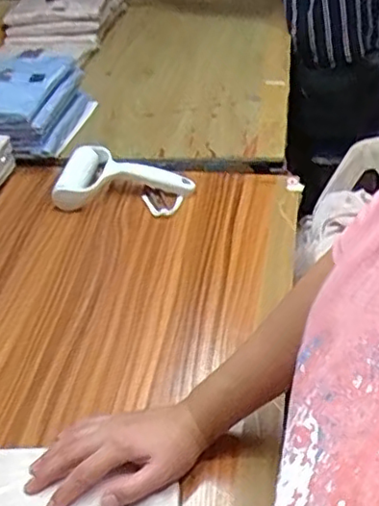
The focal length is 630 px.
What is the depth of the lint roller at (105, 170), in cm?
89.4
